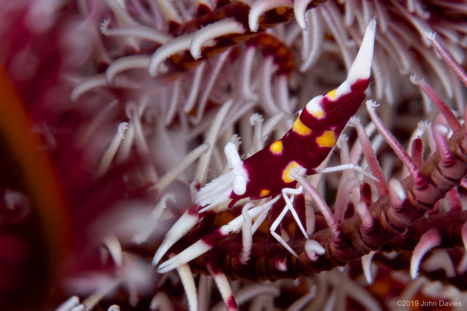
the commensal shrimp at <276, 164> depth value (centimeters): 3
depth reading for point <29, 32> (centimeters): 3
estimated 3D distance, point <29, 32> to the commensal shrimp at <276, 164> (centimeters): 2
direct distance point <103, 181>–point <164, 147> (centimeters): 1
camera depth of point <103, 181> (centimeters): 3
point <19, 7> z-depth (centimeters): 3
